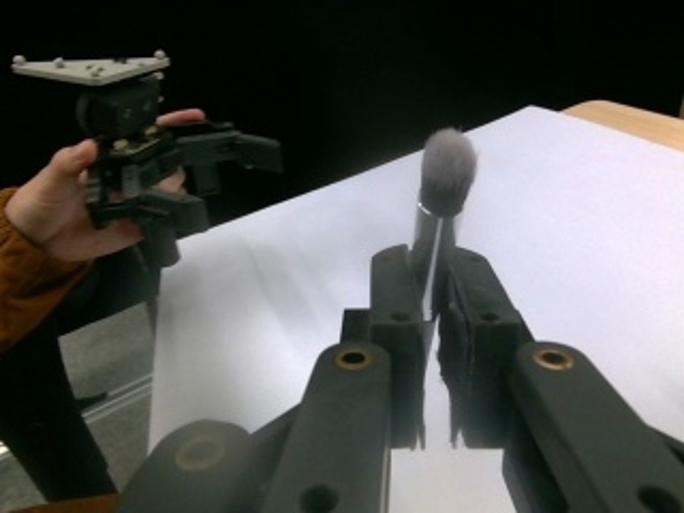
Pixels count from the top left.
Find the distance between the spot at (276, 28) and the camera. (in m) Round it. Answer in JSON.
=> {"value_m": 0.77}
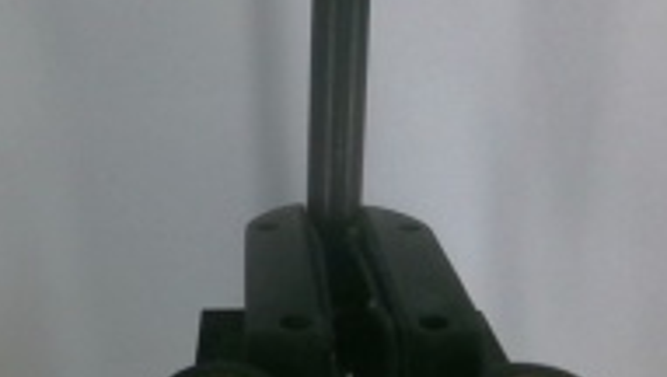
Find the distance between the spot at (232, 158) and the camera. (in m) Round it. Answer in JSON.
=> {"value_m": 0.17}
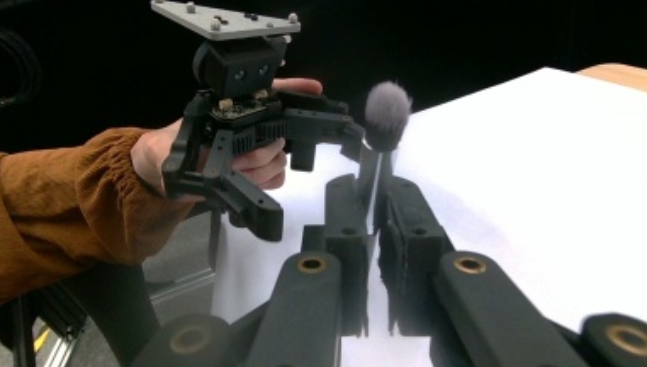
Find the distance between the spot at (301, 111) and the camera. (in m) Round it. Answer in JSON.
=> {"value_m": 0.26}
